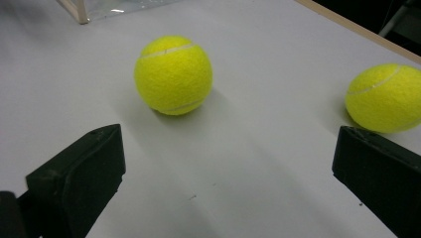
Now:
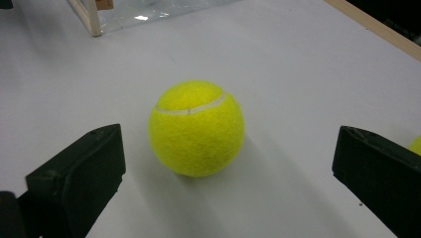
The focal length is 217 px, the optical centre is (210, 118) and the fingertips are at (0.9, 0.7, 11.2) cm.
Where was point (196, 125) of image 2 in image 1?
[171, 60]
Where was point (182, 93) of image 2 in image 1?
[159, 41]
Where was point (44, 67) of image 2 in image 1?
[37, 48]
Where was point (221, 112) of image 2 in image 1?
[191, 52]
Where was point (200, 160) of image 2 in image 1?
[177, 89]
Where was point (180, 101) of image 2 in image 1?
[158, 46]
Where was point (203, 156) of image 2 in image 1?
[179, 85]
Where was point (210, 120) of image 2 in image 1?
[182, 57]
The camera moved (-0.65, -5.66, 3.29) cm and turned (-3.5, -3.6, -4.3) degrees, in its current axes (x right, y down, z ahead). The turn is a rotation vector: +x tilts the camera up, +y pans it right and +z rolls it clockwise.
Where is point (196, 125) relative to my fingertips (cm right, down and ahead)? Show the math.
Match in image 1: (171, 60)
Lens distortion: small
Corrected for the turn = (171, 60) rotated by (3.5, 3.6, 4.3) degrees = (189, 44)
Disparity in y = 44 - 125 = -81 px
Pixels from centre = 44 - 118 = -74 px
Depth = (focal length * move down - pixels from centre * move ahead) / disparity = (217 * (-5.66) - (-74) * 3.29) / (-81) = (-1228.22 - (-243.46)) / (-81) = -984.76 / (-81) = 12.2 cm
Right of the camera = (x - centre x) * depth / focal length = (196 - 210) * 12.2 / 217 = -0.8 cm
Down from the camera = (y - centre y) * depth / focal length = (125 - 118) * 12.2 / 217 = 0.4 cm
Offset = (right, down, depth) - fingertips = (-0.8, 0.4, 12.2) - (0.9, 0.7, 11.2) = (-1.7, -0.3, 1.0) cm
If I closed now, would that point be between the fingertips? maybe
